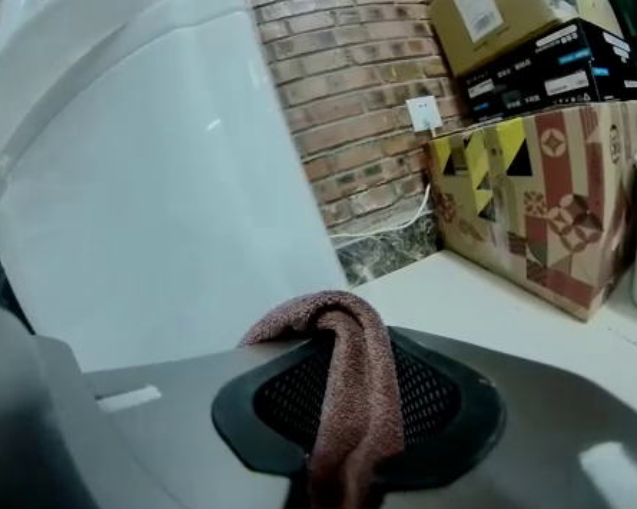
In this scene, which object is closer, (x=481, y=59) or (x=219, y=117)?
(x=219, y=117)

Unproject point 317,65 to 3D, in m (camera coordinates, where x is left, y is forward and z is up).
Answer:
(0.023, 0.400, 0.443)

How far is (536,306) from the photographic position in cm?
25.3

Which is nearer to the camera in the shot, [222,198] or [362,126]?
[222,198]

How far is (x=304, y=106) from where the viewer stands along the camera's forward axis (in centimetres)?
43.6

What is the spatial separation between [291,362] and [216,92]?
0.12 m

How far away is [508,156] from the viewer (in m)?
0.22

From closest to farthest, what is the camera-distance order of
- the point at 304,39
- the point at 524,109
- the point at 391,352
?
the point at 391,352, the point at 524,109, the point at 304,39

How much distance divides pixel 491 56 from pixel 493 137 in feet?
0.87

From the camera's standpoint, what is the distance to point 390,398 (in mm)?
71

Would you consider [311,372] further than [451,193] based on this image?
No

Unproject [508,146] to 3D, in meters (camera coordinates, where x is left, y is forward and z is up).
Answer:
(-0.271, 0.211, 0.151)

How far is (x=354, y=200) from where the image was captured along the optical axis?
0.51 metres

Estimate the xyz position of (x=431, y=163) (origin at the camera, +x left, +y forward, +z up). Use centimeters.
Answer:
(-26.3, 43.2, 21.2)

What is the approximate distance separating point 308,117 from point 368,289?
0.45 metres

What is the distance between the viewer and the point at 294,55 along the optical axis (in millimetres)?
390

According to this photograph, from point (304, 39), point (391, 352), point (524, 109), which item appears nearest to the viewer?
point (391, 352)

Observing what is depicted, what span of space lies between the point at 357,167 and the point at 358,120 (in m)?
0.12

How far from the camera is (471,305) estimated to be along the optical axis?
0.34 metres

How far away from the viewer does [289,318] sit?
95 mm

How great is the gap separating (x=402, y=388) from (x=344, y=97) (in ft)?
1.81

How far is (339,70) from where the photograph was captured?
40.5cm

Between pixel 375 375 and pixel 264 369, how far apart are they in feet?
0.13
